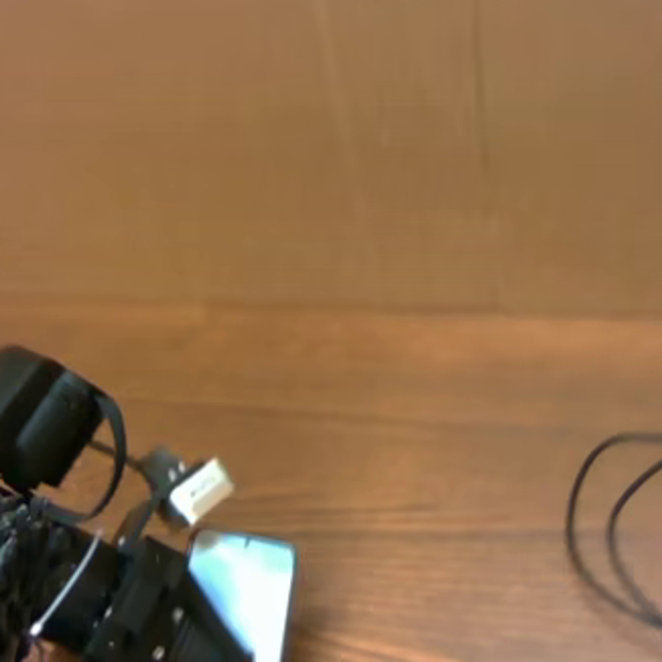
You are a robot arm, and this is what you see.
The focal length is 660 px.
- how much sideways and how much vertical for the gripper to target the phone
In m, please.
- 0.085 meters to the left, then 0.269 meters down
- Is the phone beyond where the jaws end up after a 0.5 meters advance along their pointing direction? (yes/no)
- no
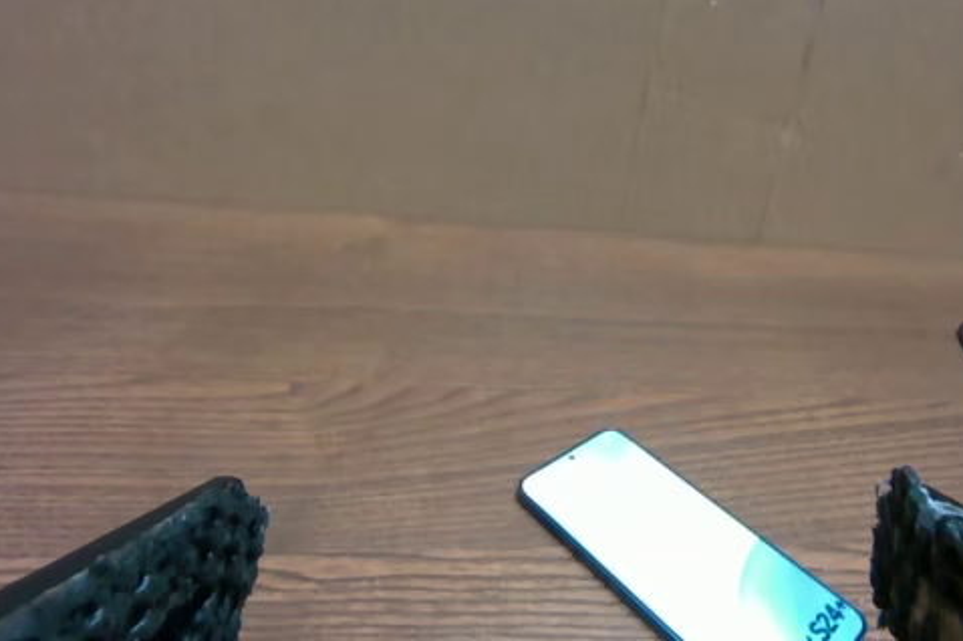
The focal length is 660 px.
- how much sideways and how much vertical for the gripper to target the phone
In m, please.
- 0.056 meters to the right, then 0.177 meters down
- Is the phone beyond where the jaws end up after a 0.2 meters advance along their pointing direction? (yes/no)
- no
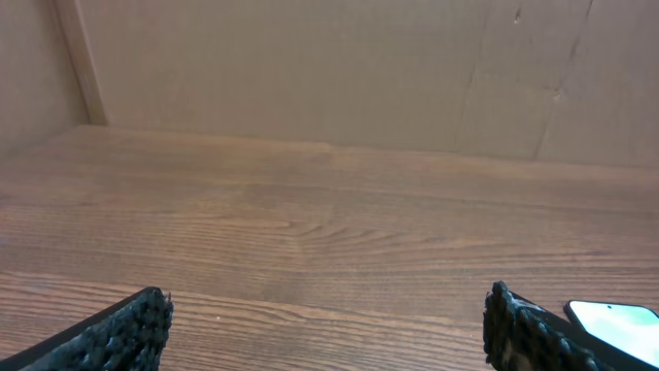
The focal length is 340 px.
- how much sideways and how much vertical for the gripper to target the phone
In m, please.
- 0.259 meters to the right, then 0.166 meters down
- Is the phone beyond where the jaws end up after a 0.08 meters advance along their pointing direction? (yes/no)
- yes
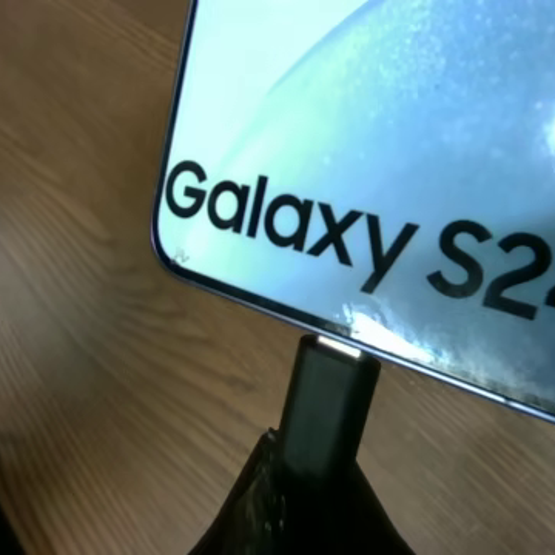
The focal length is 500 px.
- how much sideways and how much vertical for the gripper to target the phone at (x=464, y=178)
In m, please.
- 0.018 meters to the right, then 0.057 meters up
